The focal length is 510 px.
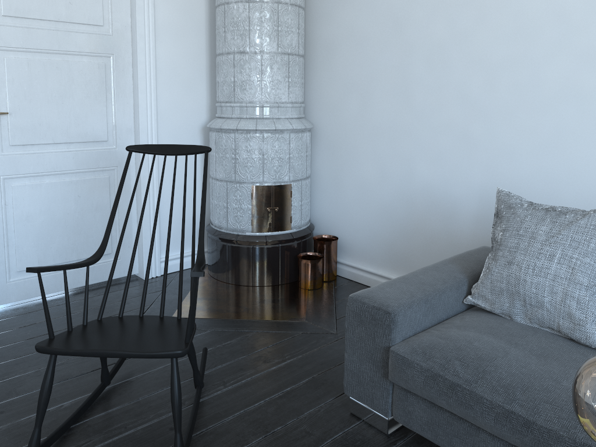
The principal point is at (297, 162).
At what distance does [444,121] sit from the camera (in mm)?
2880

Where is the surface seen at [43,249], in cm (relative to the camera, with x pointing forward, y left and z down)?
(308, 153, 53)

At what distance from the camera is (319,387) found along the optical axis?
85.7 inches

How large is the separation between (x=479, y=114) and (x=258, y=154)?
135 cm

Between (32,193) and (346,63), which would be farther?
(346,63)

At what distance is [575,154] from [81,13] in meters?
2.83

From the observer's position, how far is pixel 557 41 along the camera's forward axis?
2405 millimetres

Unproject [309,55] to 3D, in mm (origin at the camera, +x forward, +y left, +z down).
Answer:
(3646, -81, -760)

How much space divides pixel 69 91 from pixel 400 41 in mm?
2013

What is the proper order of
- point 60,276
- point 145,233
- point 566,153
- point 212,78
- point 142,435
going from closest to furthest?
1. point 142,435
2. point 566,153
3. point 60,276
4. point 145,233
5. point 212,78

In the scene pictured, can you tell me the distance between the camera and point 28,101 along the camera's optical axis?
116 inches

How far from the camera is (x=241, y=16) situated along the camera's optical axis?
323 centimetres

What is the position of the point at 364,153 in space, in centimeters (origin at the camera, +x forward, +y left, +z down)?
(333, -43, -6)

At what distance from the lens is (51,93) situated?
9.93 ft

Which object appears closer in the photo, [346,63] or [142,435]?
[142,435]

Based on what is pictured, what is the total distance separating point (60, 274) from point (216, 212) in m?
1.02

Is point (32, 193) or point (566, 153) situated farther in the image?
point (32, 193)

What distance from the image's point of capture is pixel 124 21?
10.8ft

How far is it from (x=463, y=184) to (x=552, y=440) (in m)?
1.59

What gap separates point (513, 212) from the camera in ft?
6.72

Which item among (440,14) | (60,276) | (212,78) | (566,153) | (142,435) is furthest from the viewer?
(212,78)

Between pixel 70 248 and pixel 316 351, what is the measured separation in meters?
1.70

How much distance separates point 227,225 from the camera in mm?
3382
